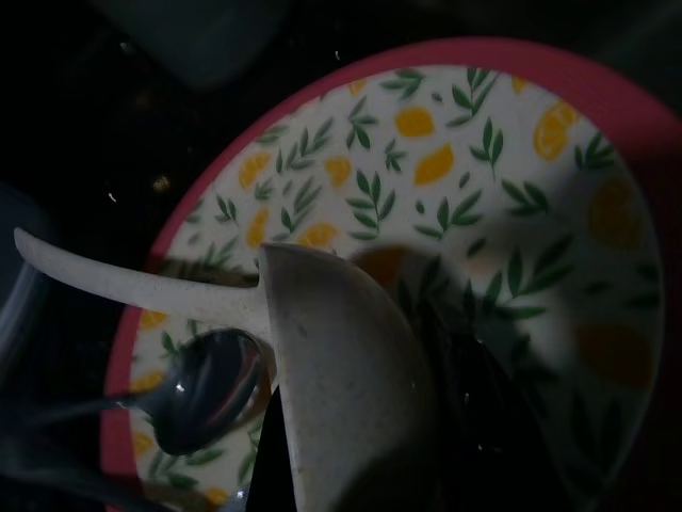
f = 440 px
Question: Need depth of the white soup spoon at (330,363) from the camera. Round it. Write numbers in words.
Answer: seven centimetres

Question: The point at (396,107) and the metal spoon at (203,401): distance? Round it. Write numbers in words.
Answer: thirteen centimetres

Question: In this picture, how far from the camera is the point at (277,186)? Round it. Write numbers in words.
Answer: twenty centimetres

